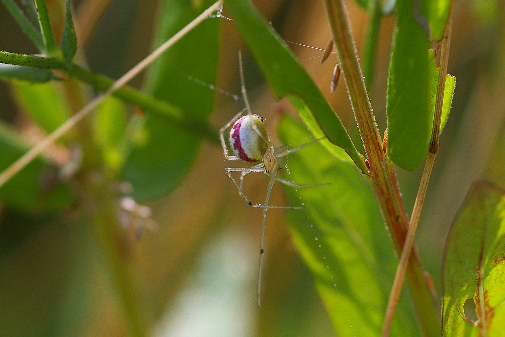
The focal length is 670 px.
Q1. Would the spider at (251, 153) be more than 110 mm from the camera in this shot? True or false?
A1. False

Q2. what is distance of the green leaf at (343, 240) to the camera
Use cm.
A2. About 6.6 cm

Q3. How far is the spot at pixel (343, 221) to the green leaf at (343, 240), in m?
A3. About 0.002 m

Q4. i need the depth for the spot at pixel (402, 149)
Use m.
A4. About 0.049 m

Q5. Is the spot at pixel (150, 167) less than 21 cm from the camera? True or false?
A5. True

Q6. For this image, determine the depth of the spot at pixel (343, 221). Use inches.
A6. About 2.6 in

